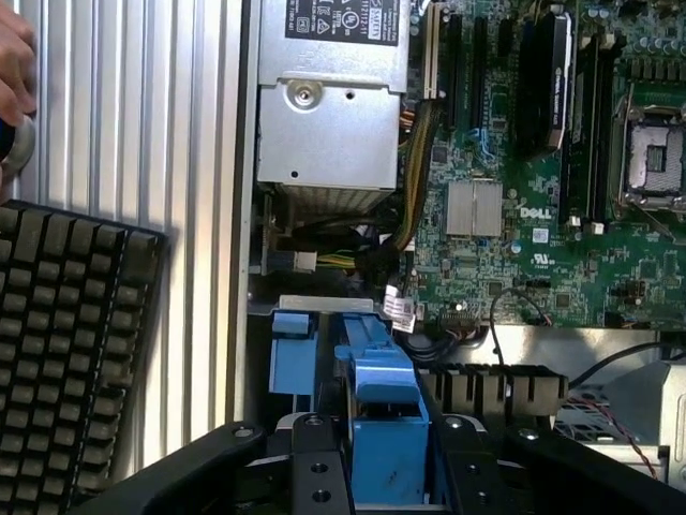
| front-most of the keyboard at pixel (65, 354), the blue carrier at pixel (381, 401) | the blue carrier |
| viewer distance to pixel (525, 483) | 9.5 cm |
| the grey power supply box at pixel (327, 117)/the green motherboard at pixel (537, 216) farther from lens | the green motherboard |
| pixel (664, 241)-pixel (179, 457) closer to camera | pixel (179, 457) |
